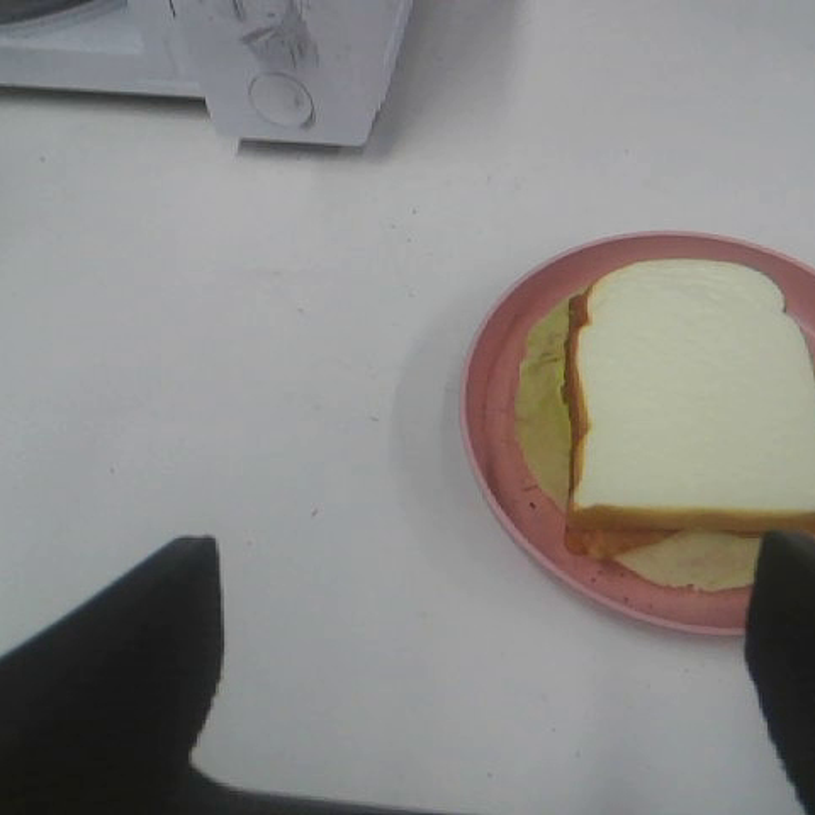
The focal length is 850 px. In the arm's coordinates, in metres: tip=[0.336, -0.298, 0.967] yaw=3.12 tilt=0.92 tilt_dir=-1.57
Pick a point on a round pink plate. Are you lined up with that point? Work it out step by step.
Round pink plate: at (498, 398)
Going straight down, the gripper lands at: (487, 786)
Error right in the image ≈ 0.005 m
Error up in the image ≈ 0.169 m
Image right, in the arm's axes = (cos(yaw), sin(yaw)) = (cos(3.12), sin(3.12)) = (-1.000, 0.022)
Image up, in the arm's axes = (-sin(yaw), cos(yaw)) = (-0.022, -1.000)
Move = error right × image right + error up × image up = 0.005 × (-1.000, 0.022) + 0.169 × (-0.022, -1.000) = (-0.009, -0.169) m
Target = tip + move = (0.336, -0.298) + (-0.009, -0.169) = (0.327, -0.467) m
Length of the move = √((-0.009)² + (-0.169)²) = 0.169 m
Lined up (within 0.02 m)? 0.169 ≥ 0.02, so no
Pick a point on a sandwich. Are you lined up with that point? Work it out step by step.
Sandwich: at (703, 398)
Going straight down, the gripper lands at: (487, 786)
Error right in the image ≈ 0.091 m
Error up in the image ≈ 0.143 m
Image right, in the arm's axes = (cos(yaw), sin(yaw)) = (cos(3.12), sin(3.12)) = (-1.000, 0.022)
Image up, in the arm's axes = (-sin(yaw), cos(yaw)) = (-0.022, -1.000)
Move = error right × image right + error up × image up = 0.091 × (-1.000, 0.022) + 0.143 × (-0.022, -1.000) = (-0.094, -0.141) m
Target = tip + move = (0.336, -0.298) + (-0.094, -0.141) = (0.242, -0.439) m
Length of the move = √((-0.094)² + (-0.141)²) = 0.169 m
Lined up (within 0.02 m)? 0.169 ≥ 0.02, so no
